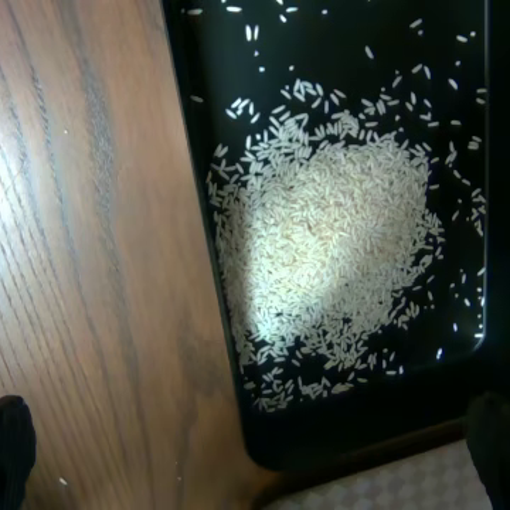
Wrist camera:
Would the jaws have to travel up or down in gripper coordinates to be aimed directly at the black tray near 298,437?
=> down
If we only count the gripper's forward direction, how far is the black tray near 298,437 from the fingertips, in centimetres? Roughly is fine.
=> 13
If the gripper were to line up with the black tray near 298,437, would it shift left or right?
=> right
